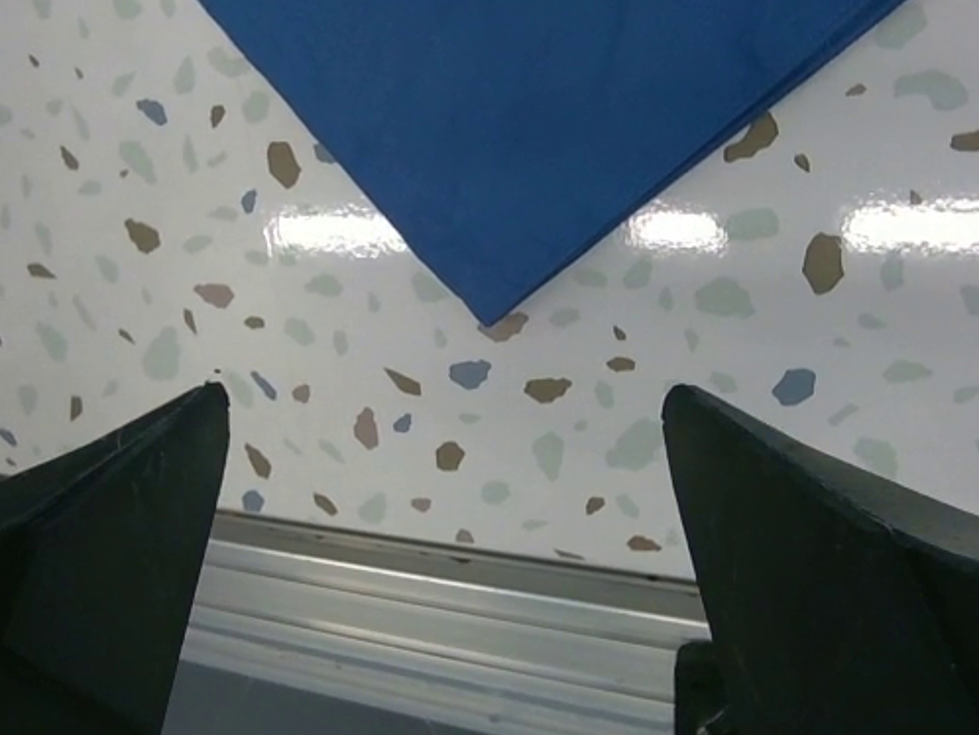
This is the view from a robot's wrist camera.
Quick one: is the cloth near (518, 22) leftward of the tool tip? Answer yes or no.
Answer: No.
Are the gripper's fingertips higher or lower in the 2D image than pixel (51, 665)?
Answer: Higher.
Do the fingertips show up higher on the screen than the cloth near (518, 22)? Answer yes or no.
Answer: No.
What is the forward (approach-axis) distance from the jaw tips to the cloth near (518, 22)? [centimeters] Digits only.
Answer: 15.2
